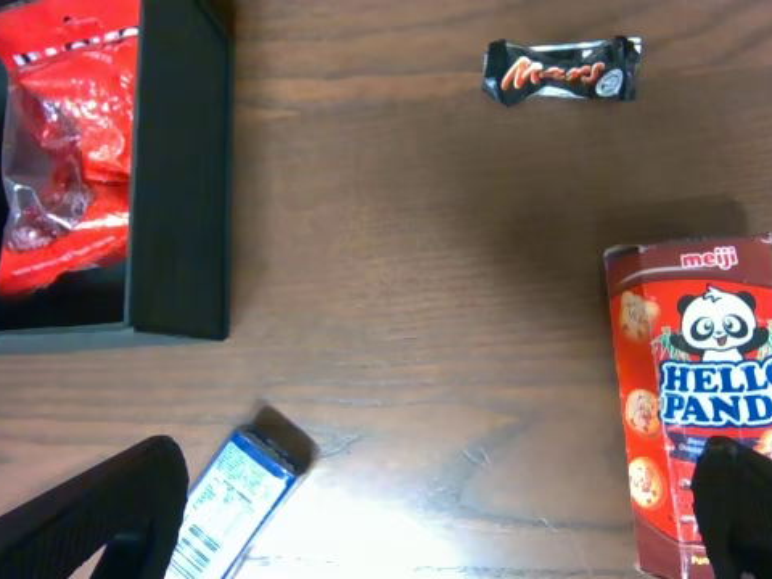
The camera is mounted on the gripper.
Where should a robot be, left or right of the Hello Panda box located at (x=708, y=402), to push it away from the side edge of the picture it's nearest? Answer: right
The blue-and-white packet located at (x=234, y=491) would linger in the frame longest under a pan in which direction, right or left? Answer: left
